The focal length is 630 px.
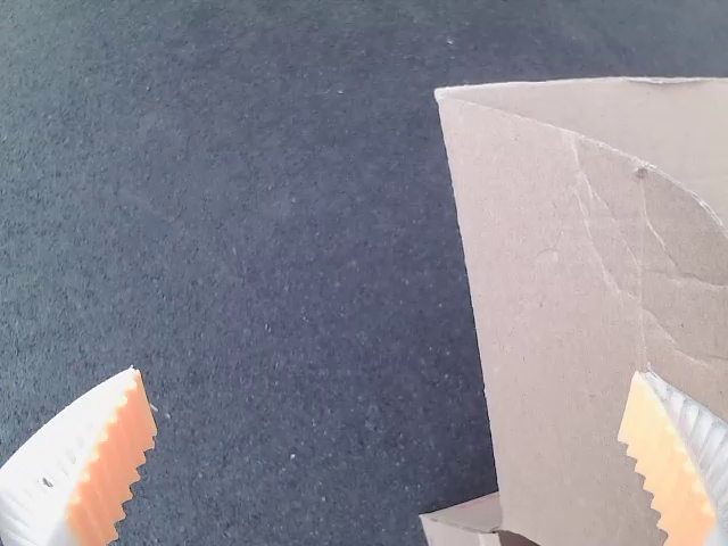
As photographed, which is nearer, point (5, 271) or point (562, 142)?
point (562, 142)

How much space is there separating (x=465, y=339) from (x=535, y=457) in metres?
0.113

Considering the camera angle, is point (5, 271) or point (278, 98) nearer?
point (5, 271)

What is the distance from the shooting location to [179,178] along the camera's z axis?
11.00 inches

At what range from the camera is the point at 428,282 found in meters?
0.285

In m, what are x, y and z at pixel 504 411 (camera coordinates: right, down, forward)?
(0.032, 0.037, 0.176)

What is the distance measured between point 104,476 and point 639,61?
0.383 metres

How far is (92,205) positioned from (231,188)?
0.070 meters

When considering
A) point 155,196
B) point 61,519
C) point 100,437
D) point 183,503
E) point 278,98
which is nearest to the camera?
point 61,519

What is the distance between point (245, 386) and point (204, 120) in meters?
0.133

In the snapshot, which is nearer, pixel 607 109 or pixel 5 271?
pixel 607 109

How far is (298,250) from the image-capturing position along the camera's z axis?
0.916ft

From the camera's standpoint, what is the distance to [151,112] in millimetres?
287

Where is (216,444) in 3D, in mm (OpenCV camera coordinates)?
(-74, 67, 247)

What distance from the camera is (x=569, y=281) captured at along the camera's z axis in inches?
6.35

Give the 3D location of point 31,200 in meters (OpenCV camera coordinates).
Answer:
(-0.180, -0.042, 0.262)

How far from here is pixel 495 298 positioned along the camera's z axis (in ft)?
0.577

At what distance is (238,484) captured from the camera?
0.244 m

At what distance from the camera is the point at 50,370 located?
24.1 cm

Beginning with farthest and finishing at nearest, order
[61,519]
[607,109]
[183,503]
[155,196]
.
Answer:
1. [155,196]
2. [183,503]
3. [607,109]
4. [61,519]

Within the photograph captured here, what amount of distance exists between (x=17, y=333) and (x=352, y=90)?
0.208 m

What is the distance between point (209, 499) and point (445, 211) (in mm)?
172

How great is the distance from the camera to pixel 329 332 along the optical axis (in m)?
0.270
